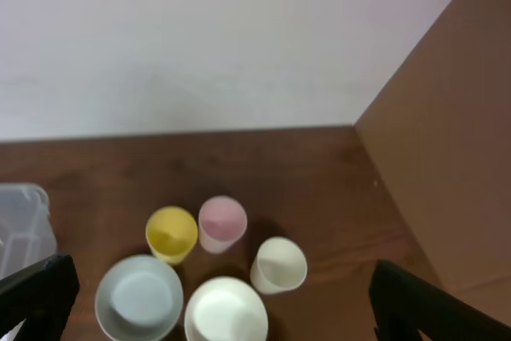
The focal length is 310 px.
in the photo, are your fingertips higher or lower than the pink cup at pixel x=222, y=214 lower
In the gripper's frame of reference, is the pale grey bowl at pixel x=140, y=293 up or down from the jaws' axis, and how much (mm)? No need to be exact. down: 299 mm
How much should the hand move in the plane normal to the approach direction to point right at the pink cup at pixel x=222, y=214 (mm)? right: 4 mm, down: 204 mm
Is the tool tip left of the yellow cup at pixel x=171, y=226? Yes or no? no
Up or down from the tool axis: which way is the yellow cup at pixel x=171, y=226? down
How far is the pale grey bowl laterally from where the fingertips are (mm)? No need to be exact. left: 123 mm
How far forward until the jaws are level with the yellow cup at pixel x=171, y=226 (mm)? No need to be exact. 332 mm
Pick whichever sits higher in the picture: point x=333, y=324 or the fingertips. the fingertips
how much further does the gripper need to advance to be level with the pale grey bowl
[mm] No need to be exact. 278 mm
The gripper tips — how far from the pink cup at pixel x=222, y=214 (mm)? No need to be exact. 409 mm
